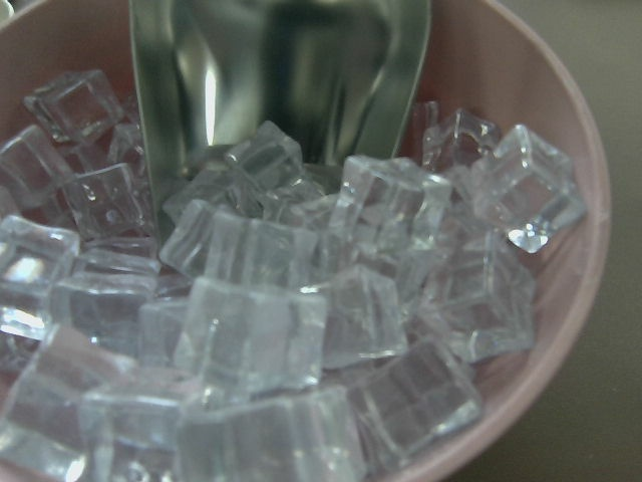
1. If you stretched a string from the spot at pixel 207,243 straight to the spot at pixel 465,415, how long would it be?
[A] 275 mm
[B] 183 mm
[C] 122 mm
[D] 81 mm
D
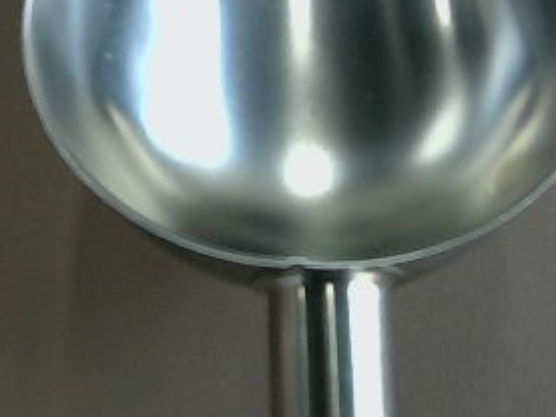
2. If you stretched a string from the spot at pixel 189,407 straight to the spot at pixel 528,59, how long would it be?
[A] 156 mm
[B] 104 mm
B
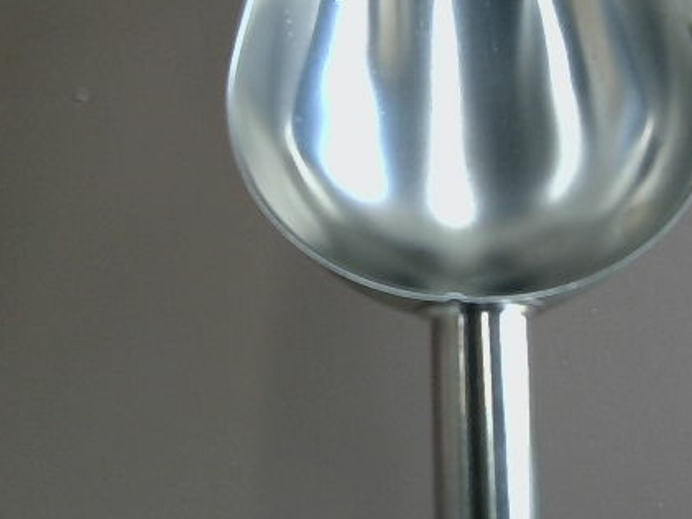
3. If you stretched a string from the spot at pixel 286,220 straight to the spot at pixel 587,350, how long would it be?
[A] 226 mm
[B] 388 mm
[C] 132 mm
A
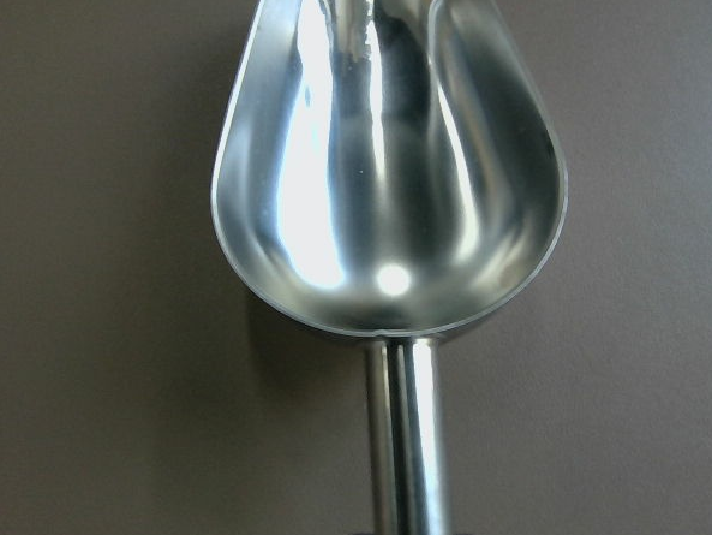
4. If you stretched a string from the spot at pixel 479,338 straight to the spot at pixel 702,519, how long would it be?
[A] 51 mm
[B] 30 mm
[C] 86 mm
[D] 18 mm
C
